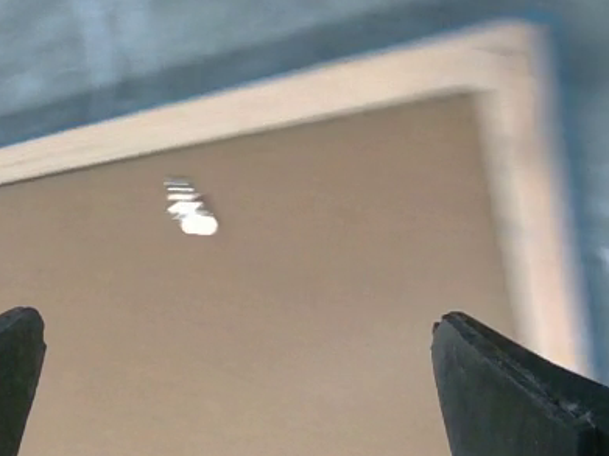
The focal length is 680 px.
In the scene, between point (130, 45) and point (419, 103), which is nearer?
point (419, 103)

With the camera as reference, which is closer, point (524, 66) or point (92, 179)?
point (524, 66)

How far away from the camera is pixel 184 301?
0.913ft

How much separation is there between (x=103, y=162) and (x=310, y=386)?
0.401 ft

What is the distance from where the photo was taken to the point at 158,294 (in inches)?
11.14

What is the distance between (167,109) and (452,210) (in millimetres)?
109

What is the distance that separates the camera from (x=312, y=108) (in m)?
0.22

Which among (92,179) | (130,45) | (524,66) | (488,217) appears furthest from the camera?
(92,179)

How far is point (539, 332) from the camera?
219mm

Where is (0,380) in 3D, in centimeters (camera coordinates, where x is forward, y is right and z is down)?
(12.2, -5.7, 2.9)

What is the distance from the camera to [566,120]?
0.20m

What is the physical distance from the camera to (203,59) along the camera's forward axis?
0.769 feet

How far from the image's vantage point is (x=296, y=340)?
26.1cm

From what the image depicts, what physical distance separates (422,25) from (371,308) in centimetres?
9.8

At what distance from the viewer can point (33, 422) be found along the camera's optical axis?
1.162ft

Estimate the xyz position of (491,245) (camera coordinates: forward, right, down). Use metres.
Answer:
(0.216, 0.058, 0.005)

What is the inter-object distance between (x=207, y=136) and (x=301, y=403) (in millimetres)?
113

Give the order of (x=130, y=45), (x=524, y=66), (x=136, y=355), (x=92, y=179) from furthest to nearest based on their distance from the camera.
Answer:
(x=136, y=355)
(x=92, y=179)
(x=130, y=45)
(x=524, y=66)

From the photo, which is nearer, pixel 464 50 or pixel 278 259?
pixel 464 50

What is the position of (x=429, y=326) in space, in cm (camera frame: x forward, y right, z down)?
(23.5, 4.2, 3.4)

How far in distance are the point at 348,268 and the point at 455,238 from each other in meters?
0.04

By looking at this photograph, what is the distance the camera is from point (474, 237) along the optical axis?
217mm
